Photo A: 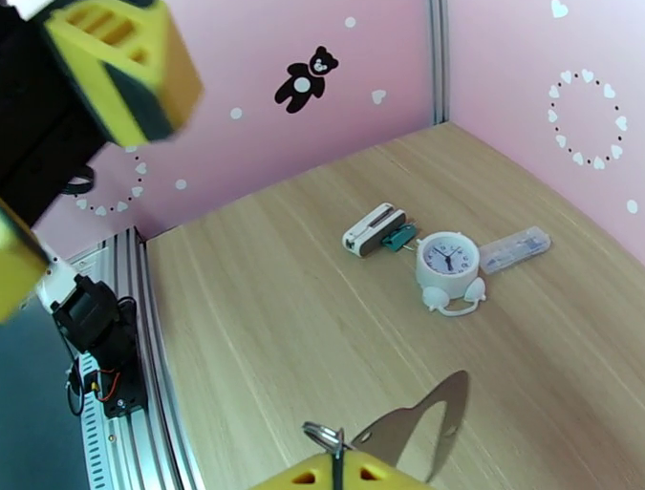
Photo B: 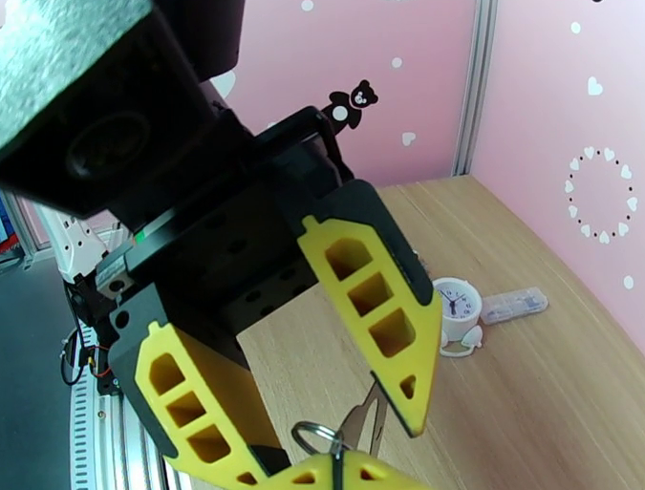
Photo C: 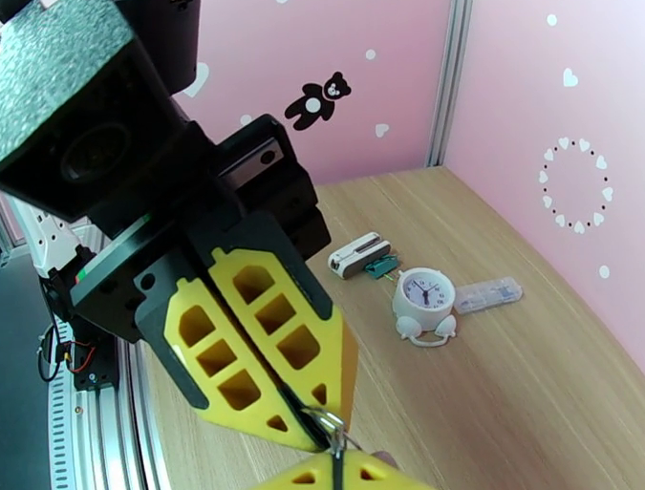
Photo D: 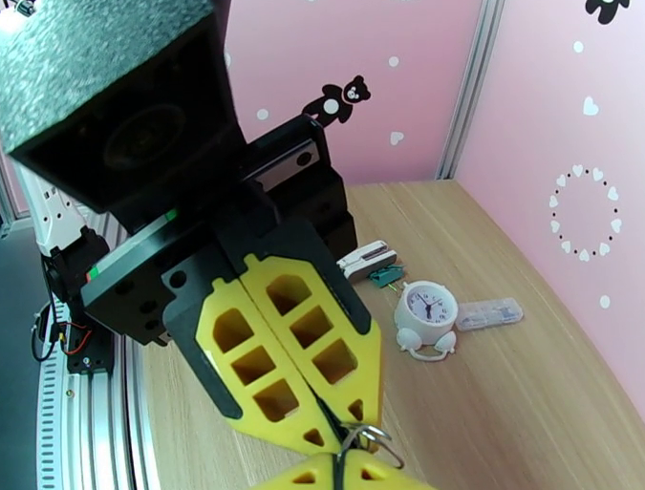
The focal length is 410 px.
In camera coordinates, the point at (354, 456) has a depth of 8.2cm.
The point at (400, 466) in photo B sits 39.2cm from the camera.
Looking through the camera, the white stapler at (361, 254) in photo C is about 62.2cm away.
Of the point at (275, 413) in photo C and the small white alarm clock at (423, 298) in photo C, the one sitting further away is the small white alarm clock at (423, 298) in photo C.
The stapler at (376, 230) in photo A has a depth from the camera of 58.4cm.
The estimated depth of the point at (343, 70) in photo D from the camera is 74.9cm.
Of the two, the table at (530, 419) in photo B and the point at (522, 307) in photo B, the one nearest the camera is the table at (530, 419) in photo B.
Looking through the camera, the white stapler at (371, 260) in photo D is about 62.3cm away.
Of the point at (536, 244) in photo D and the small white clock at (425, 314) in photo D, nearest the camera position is the small white clock at (425, 314) in photo D.
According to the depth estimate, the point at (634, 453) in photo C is 36.3cm from the camera.
